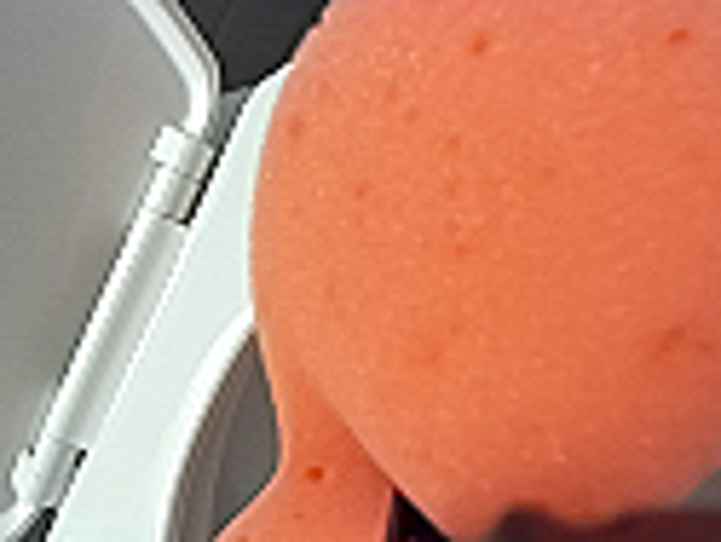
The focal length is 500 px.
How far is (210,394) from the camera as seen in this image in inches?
9.43

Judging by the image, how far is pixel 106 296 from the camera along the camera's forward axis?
262 millimetres

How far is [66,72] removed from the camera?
230 millimetres

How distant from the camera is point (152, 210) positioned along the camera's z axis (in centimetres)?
26.1

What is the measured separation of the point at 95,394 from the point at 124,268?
6.9 centimetres

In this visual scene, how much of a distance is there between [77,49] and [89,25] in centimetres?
1.2

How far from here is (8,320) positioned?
250mm

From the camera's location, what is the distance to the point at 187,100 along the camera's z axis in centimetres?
26.2

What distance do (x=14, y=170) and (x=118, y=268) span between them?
0.064 meters

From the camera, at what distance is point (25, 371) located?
26.2cm

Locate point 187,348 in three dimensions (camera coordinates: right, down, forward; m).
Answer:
(-0.086, 0.039, 0.249)

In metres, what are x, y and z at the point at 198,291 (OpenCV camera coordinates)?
(-0.081, 0.010, 0.251)

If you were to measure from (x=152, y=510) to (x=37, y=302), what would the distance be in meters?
0.119

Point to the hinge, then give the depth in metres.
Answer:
[100, 325], 0.262 metres

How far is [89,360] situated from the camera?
263 mm
